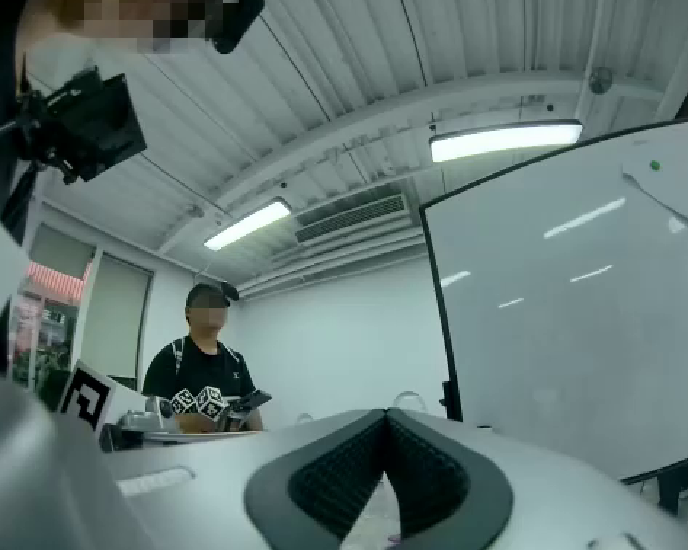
[request] I'd like the distance from the camera to pixel (x=512, y=202). [centimetres] Number only.
[reply] 49
[request] Between pixel (x=322, y=246) and pixel (x=253, y=152), how far is it? [centimetres] Number only.
[reply] 125
[request] I want to know how far pixel (x=482, y=470) is from the camera. [centimetres] Number only.
[reply] 5
[request] How far away from the viewer does pixel (x=253, y=152) sit? [centimetres] Number only.
[reply] 176
[request] Could you figure out which of pixel (x=435, y=104) and pixel (x=322, y=246) is farther away?
[reply] pixel (x=322, y=246)
